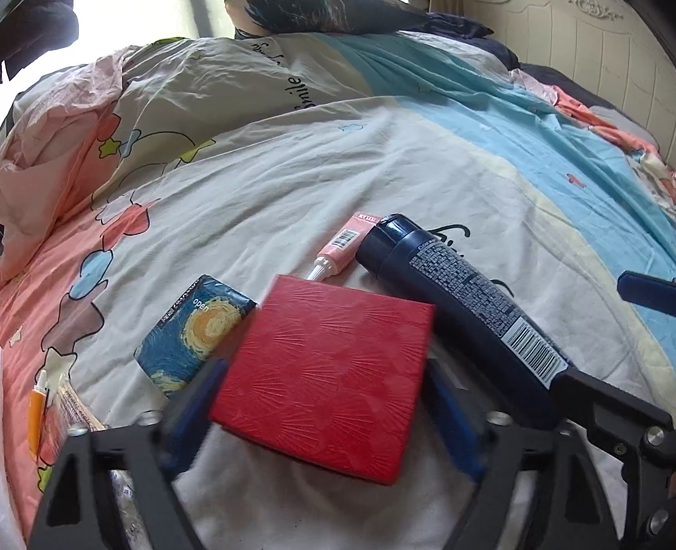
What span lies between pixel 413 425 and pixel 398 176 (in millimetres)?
191

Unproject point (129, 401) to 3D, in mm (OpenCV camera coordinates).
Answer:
(-118, 71, 113)

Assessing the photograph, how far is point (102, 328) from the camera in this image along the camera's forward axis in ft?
0.477

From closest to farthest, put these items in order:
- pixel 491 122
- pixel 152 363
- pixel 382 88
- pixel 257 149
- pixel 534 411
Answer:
pixel 534 411, pixel 152 363, pixel 257 149, pixel 491 122, pixel 382 88

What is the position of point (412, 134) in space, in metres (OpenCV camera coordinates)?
(0.088, -0.163, 0.287)

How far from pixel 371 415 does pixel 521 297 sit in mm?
121

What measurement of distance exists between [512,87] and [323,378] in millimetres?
620

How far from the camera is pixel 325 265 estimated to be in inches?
6.01

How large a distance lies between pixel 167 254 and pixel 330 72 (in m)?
0.379

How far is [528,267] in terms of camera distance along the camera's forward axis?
15.4 centimetres

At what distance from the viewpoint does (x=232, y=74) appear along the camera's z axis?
0.984ft

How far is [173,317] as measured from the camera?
0.123 metres

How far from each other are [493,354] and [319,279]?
9.6 cm

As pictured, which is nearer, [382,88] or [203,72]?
[203,72]

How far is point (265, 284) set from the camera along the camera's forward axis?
0.523 ft

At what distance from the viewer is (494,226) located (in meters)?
0.179

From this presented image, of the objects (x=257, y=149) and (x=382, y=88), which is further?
(x=382, y=88)

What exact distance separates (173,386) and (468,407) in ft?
0.388

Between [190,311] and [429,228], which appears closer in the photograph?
[190,311]

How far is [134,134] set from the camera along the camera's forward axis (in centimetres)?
27.5

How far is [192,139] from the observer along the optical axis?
0.320 m

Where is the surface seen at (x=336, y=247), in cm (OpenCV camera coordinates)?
(-0.1, -1.6, 15.9)

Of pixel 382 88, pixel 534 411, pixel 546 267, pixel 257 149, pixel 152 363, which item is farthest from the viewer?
pixel 382 88
